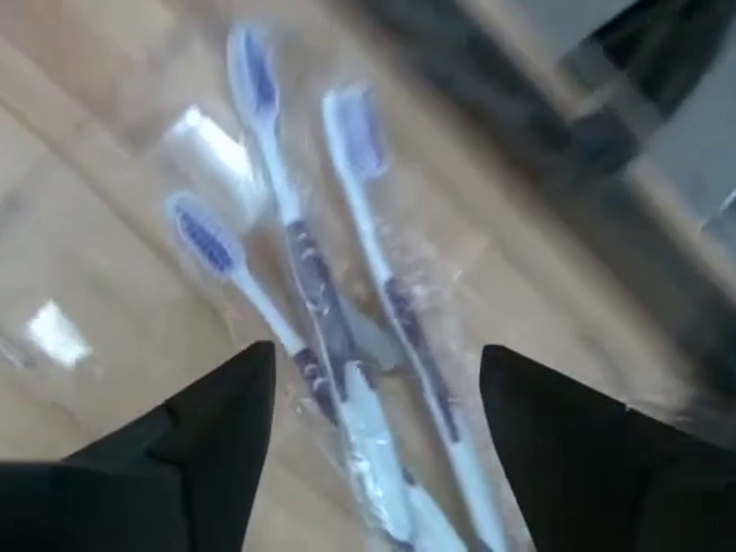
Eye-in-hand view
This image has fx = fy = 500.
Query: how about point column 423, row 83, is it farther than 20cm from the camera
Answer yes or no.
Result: no
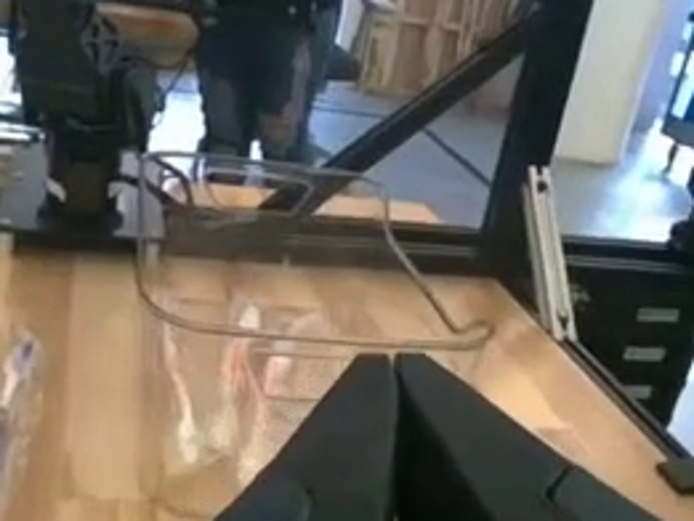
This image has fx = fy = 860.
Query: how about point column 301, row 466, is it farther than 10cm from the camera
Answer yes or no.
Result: no
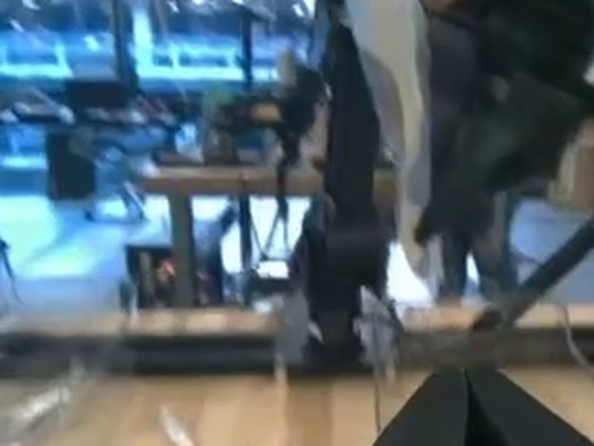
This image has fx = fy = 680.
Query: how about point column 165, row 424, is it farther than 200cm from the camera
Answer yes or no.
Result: no
